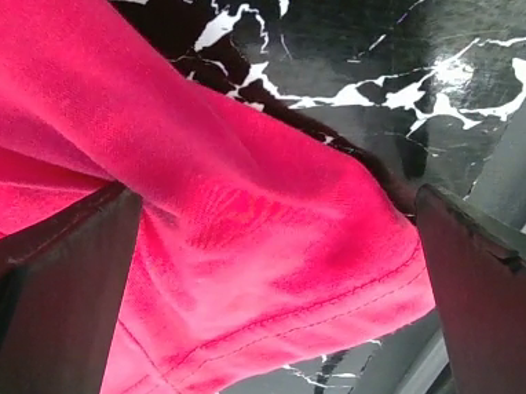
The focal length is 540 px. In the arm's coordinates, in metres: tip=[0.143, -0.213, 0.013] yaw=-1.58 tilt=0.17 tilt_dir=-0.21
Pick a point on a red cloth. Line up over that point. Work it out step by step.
Red cloth: pixel (3, 92)
Going straight down, the gripper lands at: (278, 198)
Gap right in the image ≈ -0.060 m
Gap up in the image ≈ 0.041 m
Image right, in the arm's axes = (cos(yaw), sin(yaw)) = (cos(-1.58), sin(-1.58)) = (-0.009, -1.000)
Image up, in the arm's axes = (-sin(yaw), cos(yaw)) = (1.000, -0.009)
Move = gap right × image right + gap up × image up = -0.060 × (-0.009, -1.000) + 0.041 × (1.000, -0.009) = (0.042, 0.060) m
New position = tip + move = (0.143, -0.213) + (0.042, 0.060) = (0.185, -0.153) m
Distance to move = √(0.042² + 0.060²) = 0.073 m
Lined up before moving (within 0.02 m)? 0.073 ≥ 0.02, so no
